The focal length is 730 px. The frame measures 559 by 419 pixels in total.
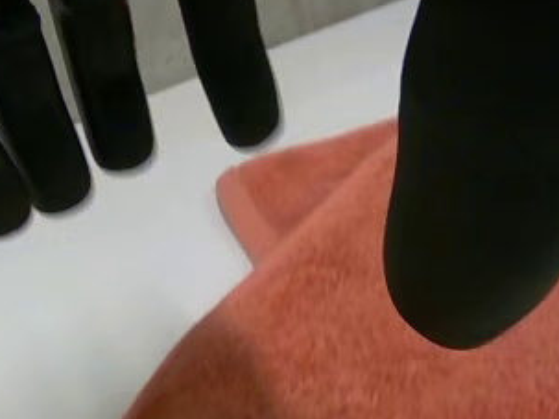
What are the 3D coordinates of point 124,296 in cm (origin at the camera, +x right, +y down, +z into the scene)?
(-8.1, 4.6, 37.3)

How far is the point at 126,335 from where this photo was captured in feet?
1.132

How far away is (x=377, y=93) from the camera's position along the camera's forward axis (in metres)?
0.539

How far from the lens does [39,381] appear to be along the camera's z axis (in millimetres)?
325

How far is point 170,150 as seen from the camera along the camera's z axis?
0.510 m

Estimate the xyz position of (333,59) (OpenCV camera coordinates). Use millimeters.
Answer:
(41, -120, 608)

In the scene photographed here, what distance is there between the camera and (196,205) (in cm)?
43.7

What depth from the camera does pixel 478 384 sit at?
25.2 cm

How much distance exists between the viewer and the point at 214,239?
40.2 cm

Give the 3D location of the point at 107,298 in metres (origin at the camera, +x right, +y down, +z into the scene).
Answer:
(-0.091, 0.047, 0.373)

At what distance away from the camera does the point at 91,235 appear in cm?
43.0

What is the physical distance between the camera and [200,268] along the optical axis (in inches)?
15.03
